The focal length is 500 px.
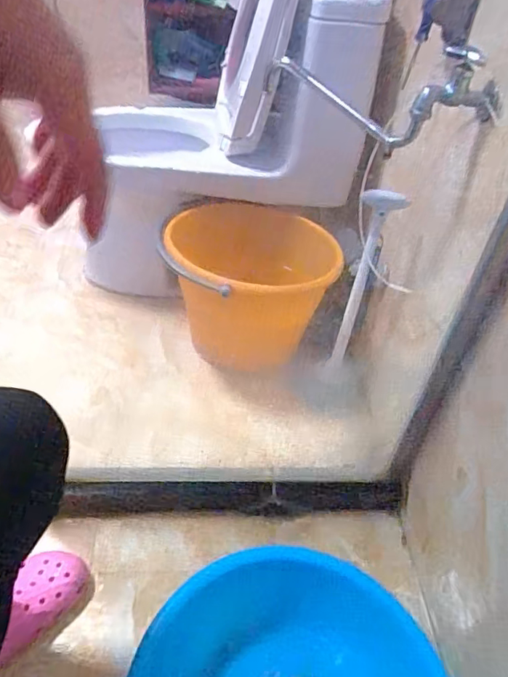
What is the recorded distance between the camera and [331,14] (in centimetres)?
83.0

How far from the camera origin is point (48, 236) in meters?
1.228

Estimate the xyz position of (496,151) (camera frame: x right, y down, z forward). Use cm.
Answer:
(30.3, -23.4, 62.8)

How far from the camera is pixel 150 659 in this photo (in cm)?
63.9

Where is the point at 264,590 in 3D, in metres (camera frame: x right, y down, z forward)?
(0.015, 0.345, 0.685)

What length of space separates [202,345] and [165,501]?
0.386 m

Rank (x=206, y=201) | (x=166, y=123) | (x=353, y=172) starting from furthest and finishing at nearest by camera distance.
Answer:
(x=166, y=123) > (x=206, y=201) > (x=353, y=172)

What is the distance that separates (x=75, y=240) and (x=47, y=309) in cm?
20.2

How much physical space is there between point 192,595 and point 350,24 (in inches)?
36.52

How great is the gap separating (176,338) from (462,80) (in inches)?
28.95

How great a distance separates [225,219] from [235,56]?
0.482m

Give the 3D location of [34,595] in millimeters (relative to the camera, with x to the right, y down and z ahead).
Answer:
(-296, 347, 674)

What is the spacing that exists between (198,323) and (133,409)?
252 millimetres

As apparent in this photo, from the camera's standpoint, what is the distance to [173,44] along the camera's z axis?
4.430ft

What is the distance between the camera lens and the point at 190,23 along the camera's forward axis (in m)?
1.297

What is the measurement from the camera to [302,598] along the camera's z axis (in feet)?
2.248

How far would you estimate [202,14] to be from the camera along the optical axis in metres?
1.255

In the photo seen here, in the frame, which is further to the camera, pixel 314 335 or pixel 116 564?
pixel 314 335

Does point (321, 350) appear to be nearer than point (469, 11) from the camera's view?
No

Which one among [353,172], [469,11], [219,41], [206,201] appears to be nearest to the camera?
[469,11]

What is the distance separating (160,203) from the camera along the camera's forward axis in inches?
39.54

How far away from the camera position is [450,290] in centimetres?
73.8

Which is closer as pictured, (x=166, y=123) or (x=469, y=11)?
(x=469, y=11)
